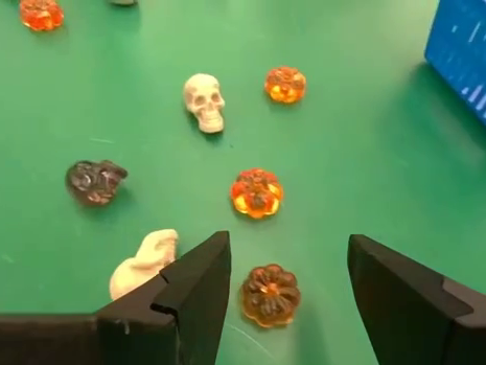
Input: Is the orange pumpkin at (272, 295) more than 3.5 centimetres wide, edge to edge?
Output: no
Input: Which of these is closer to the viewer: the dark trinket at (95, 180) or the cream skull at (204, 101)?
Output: dark trinket
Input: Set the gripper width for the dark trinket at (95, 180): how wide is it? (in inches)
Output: 0.8
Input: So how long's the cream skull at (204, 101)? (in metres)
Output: 0.033
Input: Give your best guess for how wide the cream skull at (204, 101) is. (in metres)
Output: 0.019
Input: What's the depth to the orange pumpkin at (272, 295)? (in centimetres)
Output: 12.4
